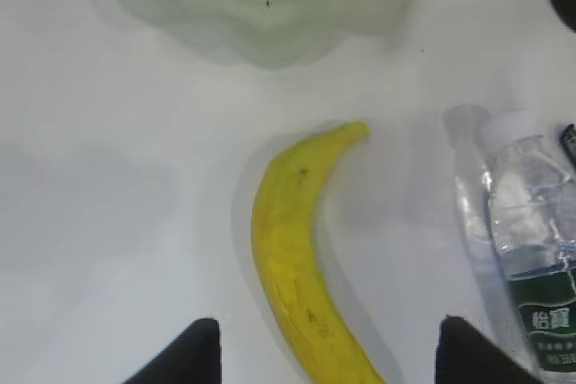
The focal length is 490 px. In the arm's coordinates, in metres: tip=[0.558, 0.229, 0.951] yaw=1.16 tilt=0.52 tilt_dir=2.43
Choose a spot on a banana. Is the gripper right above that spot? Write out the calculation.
Banana: at (311, 301)
Where the gripper would land: (281, 316)
Gap right in the picture ≈ 0.016 m
Gap up in the picture ≈ 0.008 m
Picture right, in the arm's axes = (cos(yaw), sin(yaw)) = (cos(1.16), sin(1.16)) = (0.399, 0.917)
Picture up, in the arm's axes = (-sin(yaw), cos(yaw)) = (-0.917, 0.399)
Move = gap right · picture right + gap up · picture up = 0.016 · (0.399, 0.917) + 0.008 · (-0.917, 0.399) = (-0.001, 0.018) m
Goal = tip + move = (0.558, 0.229) + (-0.001, 0.018) = (0.557, 0.247) m
Distance to move = √((-0.001)² + 0.018²) = 0.018 m
Lined up (within 0.02 m)? 0.018 < 0.02, so yes
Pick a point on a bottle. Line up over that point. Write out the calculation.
Bottle: at (560, 290)
Where the gripper would land: (281, 316)
Gap right in the picture ≈ 0.149 m
Gap up in the picture ≈ 0.015 m
Picture right, in the arm's axes = (cos(yaw), sin(yaw)) = (cos(1.16), sin(1.16)) = (0.399, 0.917)
Picture up, in the arm's axes = (-sin(yaw), cos(yaw)) = (-0.917, 0.399)
Move = gap right · picture right + gap up · picture up = 0.149 · (0.399, 0.917) + 0.015 · (-0.917, 0.399) = (0.046, 0.143) m
Goal = tip + move = (0.558, 0.229) + (0.046, 0.143) = (0.604, 0.372) m
Distance to move = √(0.046² + 0.143²) = 0.150 m
Lined up already (within 0.02 m)? 0.150 ≥ 0.02, so no
